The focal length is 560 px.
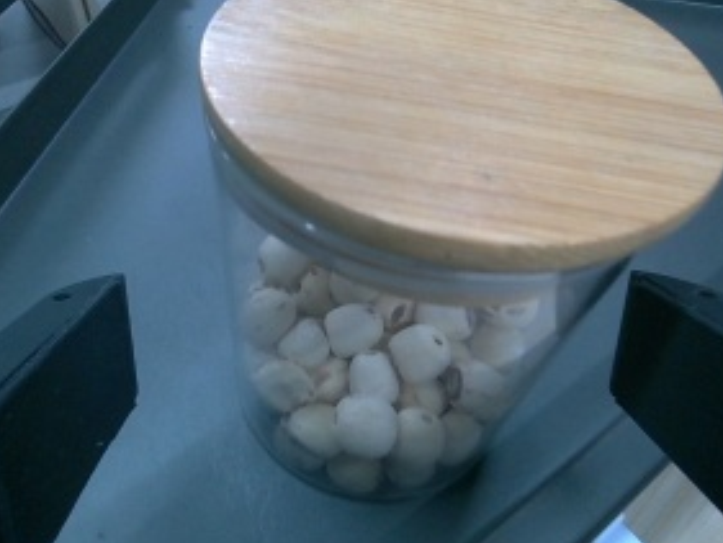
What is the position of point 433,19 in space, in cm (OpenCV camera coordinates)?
(1.1, -3.9, 8.6)

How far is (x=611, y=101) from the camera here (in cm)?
7.6

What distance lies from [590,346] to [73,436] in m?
0.134

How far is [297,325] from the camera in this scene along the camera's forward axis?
8.5cm

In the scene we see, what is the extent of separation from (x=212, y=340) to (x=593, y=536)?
97 millimetres

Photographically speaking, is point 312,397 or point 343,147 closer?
point 343,147

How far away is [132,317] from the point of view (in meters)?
0.150

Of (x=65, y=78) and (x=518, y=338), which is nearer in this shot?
(x=518, y=338)

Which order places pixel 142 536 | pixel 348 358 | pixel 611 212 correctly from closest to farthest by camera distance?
pixel 611 212
pixel 348 358
pixel 142 536

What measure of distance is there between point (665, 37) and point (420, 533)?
4.12 inches

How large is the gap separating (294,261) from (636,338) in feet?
0.193

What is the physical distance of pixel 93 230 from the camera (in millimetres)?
169

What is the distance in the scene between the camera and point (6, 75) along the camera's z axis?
4.706 feet

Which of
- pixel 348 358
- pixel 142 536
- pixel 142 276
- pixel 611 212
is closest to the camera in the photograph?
pixel 611 212

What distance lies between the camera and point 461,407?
0.097 metres

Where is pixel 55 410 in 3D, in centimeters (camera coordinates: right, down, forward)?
(-3.9, 1.8, 6.8)

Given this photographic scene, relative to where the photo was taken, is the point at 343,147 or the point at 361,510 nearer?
the point at 343,147

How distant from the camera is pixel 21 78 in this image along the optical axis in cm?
142.7

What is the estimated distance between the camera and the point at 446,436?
0.344ft

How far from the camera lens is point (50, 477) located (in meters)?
0.067

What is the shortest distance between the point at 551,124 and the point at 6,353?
73 millimetres

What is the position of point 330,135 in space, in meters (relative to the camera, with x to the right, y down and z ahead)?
(-0.004, -0.016, 0.065)

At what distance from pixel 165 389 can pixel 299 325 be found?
0.070 metres
